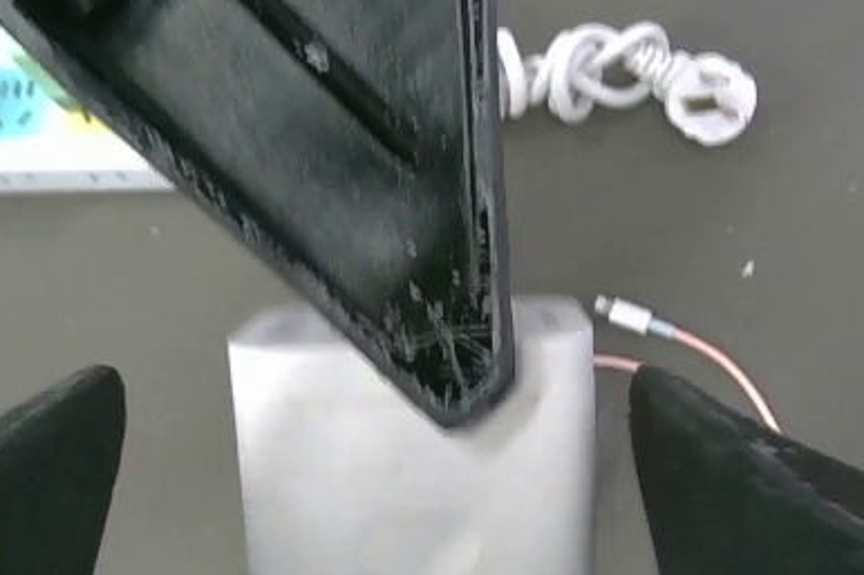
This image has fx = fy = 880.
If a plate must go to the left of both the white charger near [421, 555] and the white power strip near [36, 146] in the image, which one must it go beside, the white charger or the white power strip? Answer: The white power strip.
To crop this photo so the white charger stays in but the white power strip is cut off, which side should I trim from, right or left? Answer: Left.
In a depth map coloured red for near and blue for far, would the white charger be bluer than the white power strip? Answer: No.
